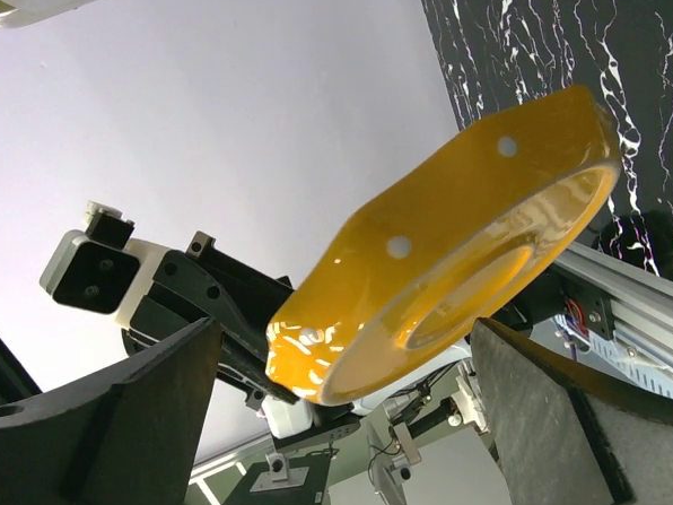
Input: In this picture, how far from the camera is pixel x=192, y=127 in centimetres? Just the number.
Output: 77.0
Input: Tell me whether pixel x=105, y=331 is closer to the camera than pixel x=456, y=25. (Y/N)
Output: N
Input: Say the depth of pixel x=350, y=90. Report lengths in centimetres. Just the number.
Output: 78.5
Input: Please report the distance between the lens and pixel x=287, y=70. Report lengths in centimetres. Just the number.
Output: 76.2
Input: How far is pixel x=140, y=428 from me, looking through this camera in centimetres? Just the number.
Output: 9.3
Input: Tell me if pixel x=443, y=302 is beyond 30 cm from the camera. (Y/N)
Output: N
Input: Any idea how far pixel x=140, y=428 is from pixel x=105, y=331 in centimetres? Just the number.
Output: 87.8
